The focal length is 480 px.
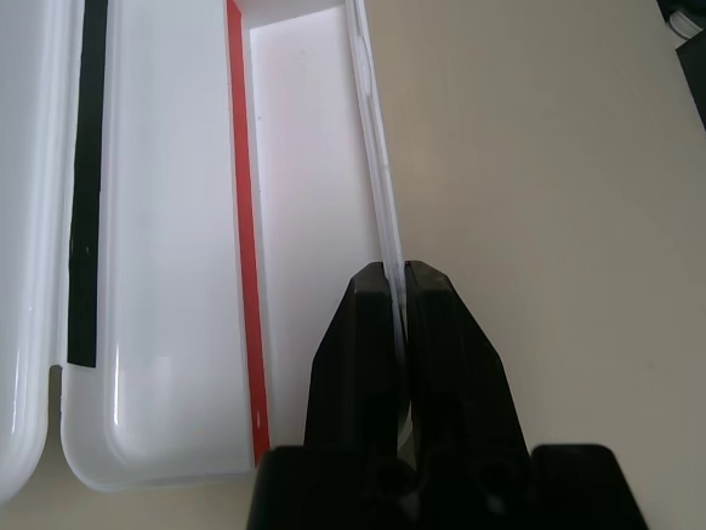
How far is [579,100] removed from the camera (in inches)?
5.72

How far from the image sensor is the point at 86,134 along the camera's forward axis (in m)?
0.153

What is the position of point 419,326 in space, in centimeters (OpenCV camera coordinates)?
(1.2, 1.2, 9.1)

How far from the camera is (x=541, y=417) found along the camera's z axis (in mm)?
122

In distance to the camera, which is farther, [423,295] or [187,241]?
[187,241]

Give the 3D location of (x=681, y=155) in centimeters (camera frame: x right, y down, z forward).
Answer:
(9.2, -3.1, 13.3)

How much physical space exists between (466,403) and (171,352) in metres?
0.091

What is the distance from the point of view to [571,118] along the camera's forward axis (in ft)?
0.473

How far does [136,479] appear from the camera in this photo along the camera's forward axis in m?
0.129

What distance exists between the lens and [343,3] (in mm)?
162

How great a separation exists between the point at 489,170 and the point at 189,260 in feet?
0.305

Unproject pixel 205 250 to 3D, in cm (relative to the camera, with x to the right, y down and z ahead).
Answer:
(-4.3, -0.4, 14.1)

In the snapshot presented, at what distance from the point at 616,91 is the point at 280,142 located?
104mm

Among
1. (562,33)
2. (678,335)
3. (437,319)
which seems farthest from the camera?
(562,33)

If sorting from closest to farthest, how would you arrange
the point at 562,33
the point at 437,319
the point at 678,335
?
the point at 437,319, the point at 678,335, the point at 562,33

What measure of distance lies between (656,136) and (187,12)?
0.155 m

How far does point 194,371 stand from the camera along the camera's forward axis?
0.435ft

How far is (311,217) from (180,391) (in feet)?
0.198

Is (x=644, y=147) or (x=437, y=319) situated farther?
(x=644, y=147)

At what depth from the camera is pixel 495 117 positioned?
0.491 feet

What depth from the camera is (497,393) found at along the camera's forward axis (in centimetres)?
7.7

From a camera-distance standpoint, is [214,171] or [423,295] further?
[214,171]

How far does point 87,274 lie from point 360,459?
0.113 meters
